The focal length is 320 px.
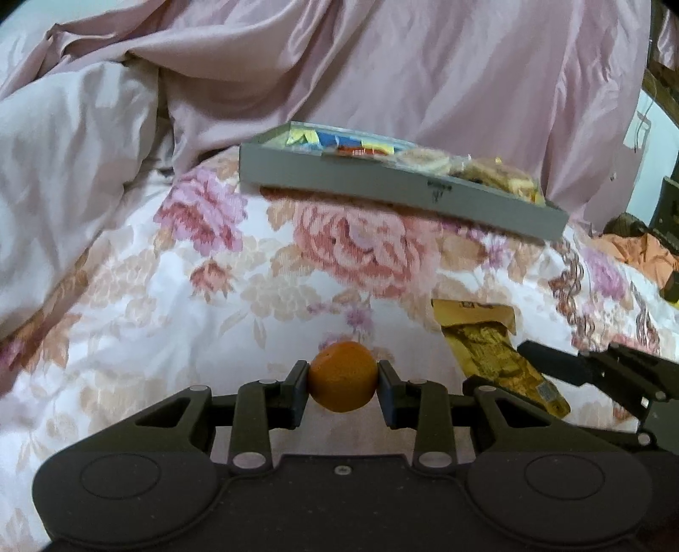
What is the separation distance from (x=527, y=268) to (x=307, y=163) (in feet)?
0.857

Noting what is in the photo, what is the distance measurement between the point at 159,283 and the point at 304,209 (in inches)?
5.88

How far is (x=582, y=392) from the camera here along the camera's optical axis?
22.1 centimetres

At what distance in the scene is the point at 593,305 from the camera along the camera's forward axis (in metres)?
0.318

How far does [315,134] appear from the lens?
17.87 inches

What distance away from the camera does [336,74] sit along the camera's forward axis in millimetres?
479

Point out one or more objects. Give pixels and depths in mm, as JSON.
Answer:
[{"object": "bed", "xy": [170, 306], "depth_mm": 221}, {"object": "shallow grey tray", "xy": [382, 181], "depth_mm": 262}, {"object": "small round orange fruit", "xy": [343, 377], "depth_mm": 132}]

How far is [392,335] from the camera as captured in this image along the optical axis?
24.6cm

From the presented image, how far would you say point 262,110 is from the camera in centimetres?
42.2

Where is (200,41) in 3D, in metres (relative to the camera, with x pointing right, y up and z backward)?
(-0.156, 0.275, -0.239)

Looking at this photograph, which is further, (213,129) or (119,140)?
(213,129)

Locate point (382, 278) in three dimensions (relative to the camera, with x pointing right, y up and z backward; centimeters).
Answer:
(3.6, 1.3, -29.3)

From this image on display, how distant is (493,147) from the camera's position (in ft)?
1.842

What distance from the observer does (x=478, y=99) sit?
1.574 feet

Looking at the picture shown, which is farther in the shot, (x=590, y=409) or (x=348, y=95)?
(x=348, y=95)

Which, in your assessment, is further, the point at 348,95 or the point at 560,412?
the point at 348,95

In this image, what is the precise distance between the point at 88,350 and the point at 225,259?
15.1cm

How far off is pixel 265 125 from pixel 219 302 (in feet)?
1.079
